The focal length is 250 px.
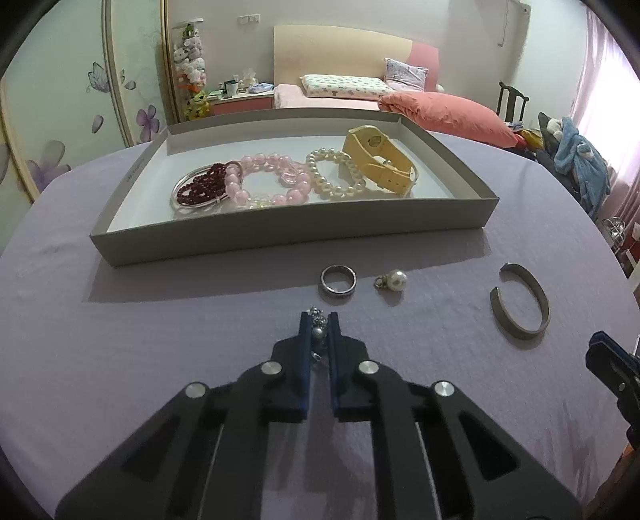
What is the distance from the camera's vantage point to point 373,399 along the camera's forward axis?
6.8 centimetres

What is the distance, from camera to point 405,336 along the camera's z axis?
12.6 centimetres

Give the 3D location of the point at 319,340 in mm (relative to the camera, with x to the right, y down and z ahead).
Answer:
(0, 39, 117)

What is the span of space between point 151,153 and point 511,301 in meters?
0.374

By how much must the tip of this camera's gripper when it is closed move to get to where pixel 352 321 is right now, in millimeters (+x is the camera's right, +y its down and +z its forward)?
(19, -1, 1)

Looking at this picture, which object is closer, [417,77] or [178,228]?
[178,228]

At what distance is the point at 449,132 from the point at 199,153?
1.124 meters

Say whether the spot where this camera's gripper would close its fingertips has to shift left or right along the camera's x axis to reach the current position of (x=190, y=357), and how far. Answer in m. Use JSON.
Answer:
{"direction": "left", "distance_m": 0.068}

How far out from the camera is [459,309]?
13.8cm

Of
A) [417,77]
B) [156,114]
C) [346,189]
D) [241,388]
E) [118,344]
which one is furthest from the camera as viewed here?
[417,77]

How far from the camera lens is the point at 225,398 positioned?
6.8cm

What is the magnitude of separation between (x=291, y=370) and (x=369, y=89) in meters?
1.841

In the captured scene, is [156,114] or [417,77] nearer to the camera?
[156,114]

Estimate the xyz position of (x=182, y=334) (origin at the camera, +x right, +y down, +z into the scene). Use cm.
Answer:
(-7.7, 4.1, 11.8)

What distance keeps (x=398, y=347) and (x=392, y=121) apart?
30.5 centimetres

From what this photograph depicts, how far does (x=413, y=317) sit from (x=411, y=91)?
139.4 centimetres

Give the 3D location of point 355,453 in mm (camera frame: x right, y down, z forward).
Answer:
(17, 88, 87)

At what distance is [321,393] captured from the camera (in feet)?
0.347

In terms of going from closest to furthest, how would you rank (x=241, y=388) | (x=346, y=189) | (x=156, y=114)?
(x=241, y=388) → (x=346, y=189) → (x=156, y=114)

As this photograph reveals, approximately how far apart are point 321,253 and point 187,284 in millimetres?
90

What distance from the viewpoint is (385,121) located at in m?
0.295

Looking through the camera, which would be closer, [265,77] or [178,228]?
[178,228]

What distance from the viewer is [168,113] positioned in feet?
4.732

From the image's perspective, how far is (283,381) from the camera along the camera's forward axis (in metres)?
0.075

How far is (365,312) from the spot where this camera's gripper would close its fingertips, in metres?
0.028

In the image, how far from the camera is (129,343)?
109 millimetres

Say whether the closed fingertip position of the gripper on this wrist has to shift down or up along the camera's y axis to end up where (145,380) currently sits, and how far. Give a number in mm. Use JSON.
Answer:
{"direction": "down", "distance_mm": 31}
